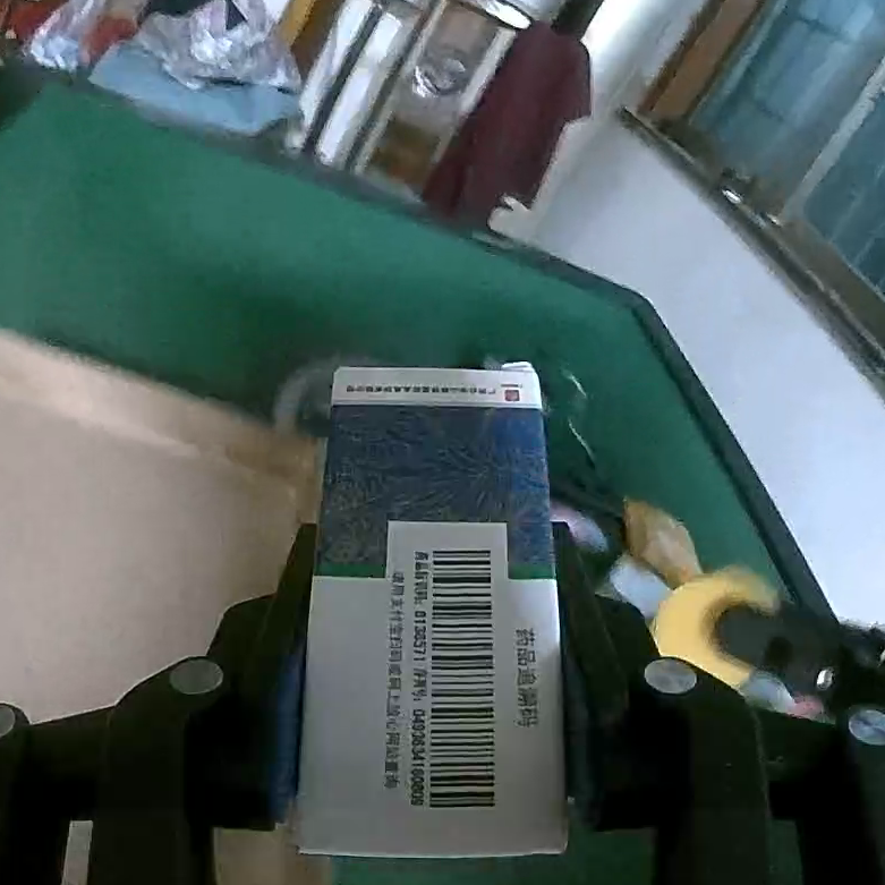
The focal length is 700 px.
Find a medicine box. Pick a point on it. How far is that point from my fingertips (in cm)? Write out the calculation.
Where the fingertips would meet: pixel (424, 555), depth ≈ 13.1 cm
Medicine box: pixel (435, 624), depth ≈ 9.4 cm
Ahead = object depth − fingertip depth = 9.4 − 13.1 = -3.7 cm
Right of the fingertips ≈ 0.2 cm
Down from the fingertips ≈ 0.1 cm
Total distance = √(ahead² + right² + down²) = √((-3.7)² + 0.2² + 0.1²) = 3.7 cm
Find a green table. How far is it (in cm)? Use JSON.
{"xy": [152, 273], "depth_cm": 47.6}
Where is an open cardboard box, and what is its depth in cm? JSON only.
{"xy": [61, 534], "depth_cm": 28.9}
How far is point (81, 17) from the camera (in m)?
1.482
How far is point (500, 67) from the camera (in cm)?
128.0
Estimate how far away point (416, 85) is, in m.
1.303
